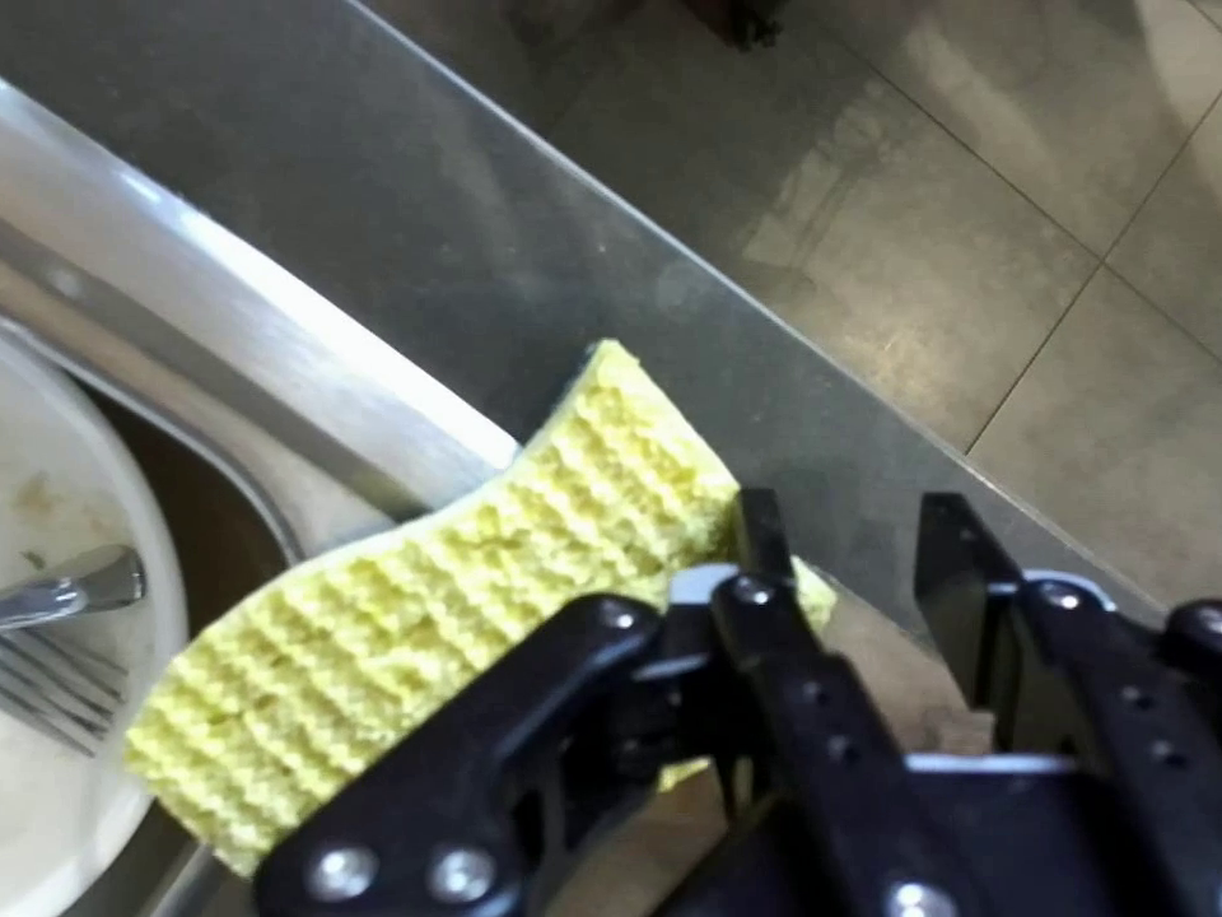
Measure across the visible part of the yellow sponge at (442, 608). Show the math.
True size ≈ 11.6 cm
Edges: (165, 807), (693, 430)
Size in the image = √((693 - 165)² + (807 - 430)²) = 649 px
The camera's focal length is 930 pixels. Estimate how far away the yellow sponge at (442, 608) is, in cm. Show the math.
Depth = focal length × true size / size in the image = 930 × 11.6 / 649 = 16.6 cm
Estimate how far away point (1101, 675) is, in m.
0.101
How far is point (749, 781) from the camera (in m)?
0.105
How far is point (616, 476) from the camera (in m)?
0.168
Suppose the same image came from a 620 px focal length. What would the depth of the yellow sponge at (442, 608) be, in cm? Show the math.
Depth = focal length × true size / size in the image = 620 × 11.6 / 649 = 11.1 cm
